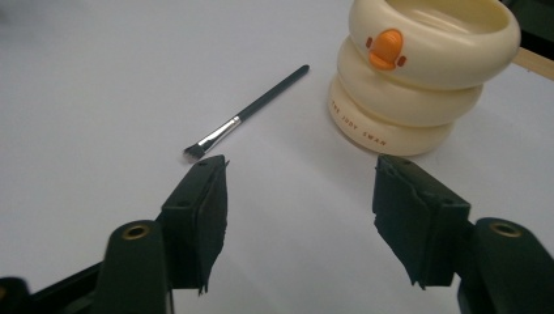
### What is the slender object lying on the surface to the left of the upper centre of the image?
A small brush

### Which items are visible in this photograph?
The photograph shows a small dark-handled brush, a cream tiered container with a duck-like face, a pale surface, and two dark gripper fingers.

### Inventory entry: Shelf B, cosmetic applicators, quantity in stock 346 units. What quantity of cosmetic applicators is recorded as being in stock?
The recorded quantity in stock is 346 units.

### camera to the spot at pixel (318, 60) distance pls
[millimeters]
297 millimetres

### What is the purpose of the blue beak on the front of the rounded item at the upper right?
The beak-shaped feature is orange rather than blue, and it appears to be decorative.

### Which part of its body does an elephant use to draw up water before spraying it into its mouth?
An elephant uses its trunk to draw up water.

